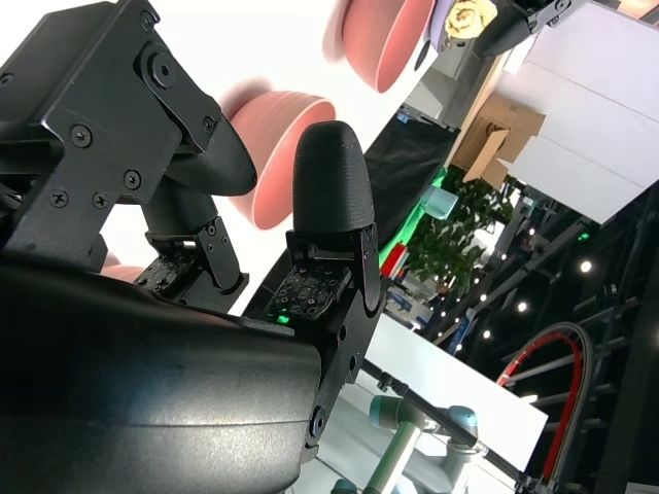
Pixel (539,240) appears at a camera distance of 4.78 m.
Pixel (456,84) appears at a camera distance of 2.12 m.
Measured from the camera, pixel (499,302) is 5.03 m away.
When pixel (467,151) and pixel (557,465) are compared by camera distance, the farther is pixel (557,465).
For pixel (392,90) versus pixel (557,127), closer to the camera is pixel (392,90).
